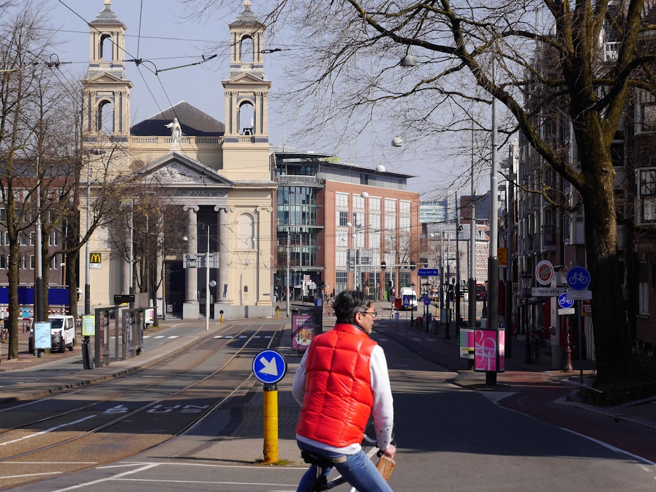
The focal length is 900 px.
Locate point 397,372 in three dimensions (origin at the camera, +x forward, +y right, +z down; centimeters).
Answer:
(2984, 233, 421)

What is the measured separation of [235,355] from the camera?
40156mm

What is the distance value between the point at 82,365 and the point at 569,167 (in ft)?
68.0

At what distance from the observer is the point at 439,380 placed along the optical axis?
87.5ft

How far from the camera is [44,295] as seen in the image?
1517 inches

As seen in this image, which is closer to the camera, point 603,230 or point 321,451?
point 321,451

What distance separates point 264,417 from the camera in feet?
34.8

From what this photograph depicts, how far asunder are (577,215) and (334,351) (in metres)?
34.5

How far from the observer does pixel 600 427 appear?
15477 millimetres

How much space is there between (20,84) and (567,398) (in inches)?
784

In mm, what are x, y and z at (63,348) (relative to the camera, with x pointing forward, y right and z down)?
(40750, -12040, 4670)

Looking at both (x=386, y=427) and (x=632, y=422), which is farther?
(x=632, y=422)

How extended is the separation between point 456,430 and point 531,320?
145ft

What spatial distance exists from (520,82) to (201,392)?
11.5 meters

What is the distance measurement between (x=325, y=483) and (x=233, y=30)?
60899 millimetres

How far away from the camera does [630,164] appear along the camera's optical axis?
29844 millimetres

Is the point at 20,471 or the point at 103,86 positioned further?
the point at 103,86

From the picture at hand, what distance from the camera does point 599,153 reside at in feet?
60.5

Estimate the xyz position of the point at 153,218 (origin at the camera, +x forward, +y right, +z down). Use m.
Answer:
(62.38, -12.13, -1.90)

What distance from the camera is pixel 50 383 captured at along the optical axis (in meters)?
24.8

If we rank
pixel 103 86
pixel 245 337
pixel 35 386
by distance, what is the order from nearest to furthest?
1. pixel 35 386
2. pixel 245 337
3. pixel 103 86

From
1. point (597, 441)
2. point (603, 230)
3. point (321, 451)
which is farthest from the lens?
point (603, 230)

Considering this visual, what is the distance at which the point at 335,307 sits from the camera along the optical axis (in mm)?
5730
